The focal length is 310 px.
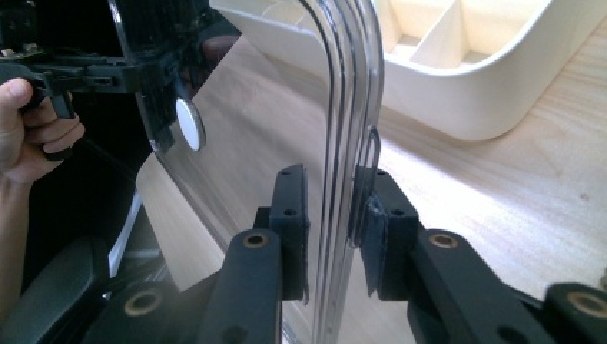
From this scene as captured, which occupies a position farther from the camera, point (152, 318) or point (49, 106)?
point (49, 106)

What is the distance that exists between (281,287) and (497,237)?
0.469 ft

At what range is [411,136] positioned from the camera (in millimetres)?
209

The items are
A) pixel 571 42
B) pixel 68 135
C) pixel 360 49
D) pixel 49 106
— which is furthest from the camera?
pixel 68 135

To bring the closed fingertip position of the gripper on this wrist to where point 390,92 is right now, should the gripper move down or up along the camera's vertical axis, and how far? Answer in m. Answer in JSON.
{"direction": "up", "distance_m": 0.058}

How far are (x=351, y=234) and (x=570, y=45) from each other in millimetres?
163

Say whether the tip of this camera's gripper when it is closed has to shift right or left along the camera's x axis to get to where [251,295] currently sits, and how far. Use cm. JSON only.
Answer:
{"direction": "left", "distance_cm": 1.8}

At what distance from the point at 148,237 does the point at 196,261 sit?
130.3 cm

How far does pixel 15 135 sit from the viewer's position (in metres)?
0.286

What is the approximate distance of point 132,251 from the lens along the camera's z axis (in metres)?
1.369

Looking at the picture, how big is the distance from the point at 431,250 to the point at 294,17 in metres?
0.277

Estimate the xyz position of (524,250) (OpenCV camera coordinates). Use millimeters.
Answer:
(110, 39, 152)

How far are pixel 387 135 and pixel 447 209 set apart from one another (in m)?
0.068

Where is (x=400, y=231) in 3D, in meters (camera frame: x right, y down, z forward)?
(0.024, 0.014, 0.075)

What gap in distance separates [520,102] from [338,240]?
0.427 feet

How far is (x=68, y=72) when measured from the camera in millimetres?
268

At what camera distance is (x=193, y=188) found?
32.6 cm

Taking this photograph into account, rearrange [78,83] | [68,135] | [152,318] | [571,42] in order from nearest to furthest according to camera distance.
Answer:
[152,318] < [571,42] < [78,83] < [68,135]

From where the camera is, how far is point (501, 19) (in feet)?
0.556

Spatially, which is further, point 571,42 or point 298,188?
point 571,42

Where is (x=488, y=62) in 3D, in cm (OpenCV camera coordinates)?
(7.2, -4.2, 11.8)

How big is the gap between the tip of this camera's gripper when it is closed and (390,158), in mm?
113

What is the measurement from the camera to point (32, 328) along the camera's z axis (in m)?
0.284

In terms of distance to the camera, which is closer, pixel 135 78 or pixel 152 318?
pixel 152 318

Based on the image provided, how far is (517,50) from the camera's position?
12.0cm

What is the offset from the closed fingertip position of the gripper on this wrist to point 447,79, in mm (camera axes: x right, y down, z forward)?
(52, -47, 18)

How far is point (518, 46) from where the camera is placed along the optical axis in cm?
11.8
